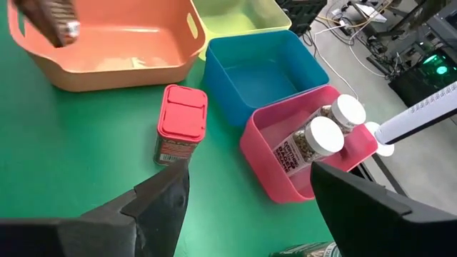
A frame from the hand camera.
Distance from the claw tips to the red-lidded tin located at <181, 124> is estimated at 14 centimetres.
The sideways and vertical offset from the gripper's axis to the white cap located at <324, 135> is 9 centimetres to the right and 4 centimetres down.
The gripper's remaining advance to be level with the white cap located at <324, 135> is 14 centimetres.
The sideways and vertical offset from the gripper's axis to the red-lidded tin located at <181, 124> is 6 centimetres to the left and 2 centimetres down.
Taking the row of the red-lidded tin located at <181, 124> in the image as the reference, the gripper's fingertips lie below it.
